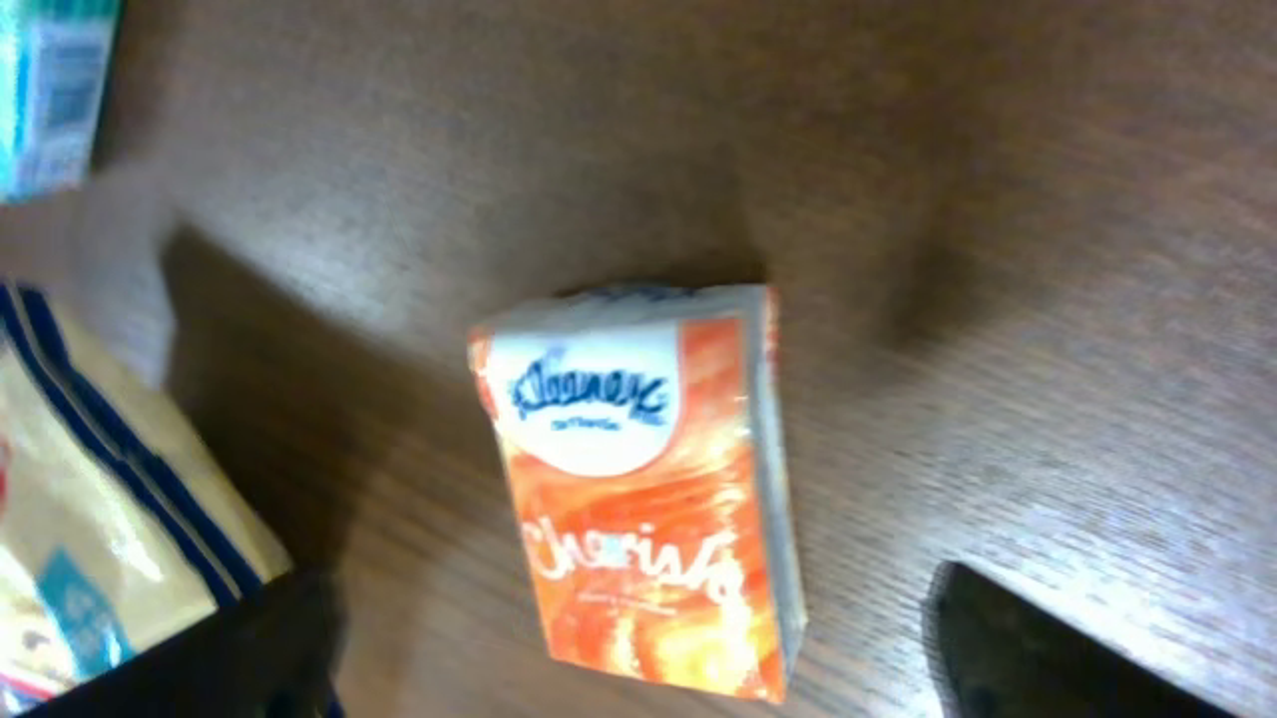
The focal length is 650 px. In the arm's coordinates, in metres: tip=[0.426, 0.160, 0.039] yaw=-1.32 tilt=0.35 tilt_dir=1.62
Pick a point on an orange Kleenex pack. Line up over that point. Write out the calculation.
Orange Kleenex pack: pixel (649, 489)
Where the gripper would land: (662, 536)
Offset right in the image ≈ -0.003 m
Offset up in the image ≈ 0.008 m
Image right, in the arm's axes = (cos(yaw), sin(yaw)) = (cos(-1.32), sin(-1.32)) = (0.248, -0.969)
Image up, in the arm's axes = (-sin(yaw), cos(yaw)) = (0.969, 0.248)
Move = offset right * image right + offset up * image up = -0.003 * (0.248, -0.969) + 0.008 * (0.969, 0.248) = (0.007, 0.005) m
New position = tip + move = (0.426, 0.160) + (0.007, 0.005) = (0.433, 0.165) m
Distance to move = sqrt(0.007^2 + 0.005^2) = 0.009 m
Lined up already (within 0.02 m)? 0.009 < 0.02, so yes
